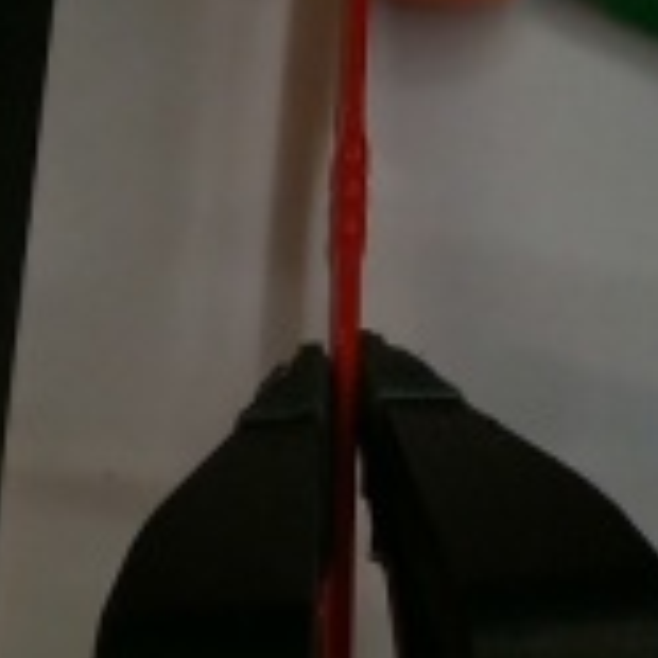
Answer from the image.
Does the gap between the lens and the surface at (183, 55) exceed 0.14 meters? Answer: Yes.
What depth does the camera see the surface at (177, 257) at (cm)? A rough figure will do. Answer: 19 centimeters from the camera.
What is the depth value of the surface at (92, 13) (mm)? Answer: The surface at (92, 13) sits about 202 millimeters away.
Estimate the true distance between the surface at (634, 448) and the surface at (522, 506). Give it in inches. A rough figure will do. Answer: Approximately 4 inches.
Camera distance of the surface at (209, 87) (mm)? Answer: Close to 196 millimeters.
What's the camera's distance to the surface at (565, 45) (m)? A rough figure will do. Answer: Maybe 0.19 meters.
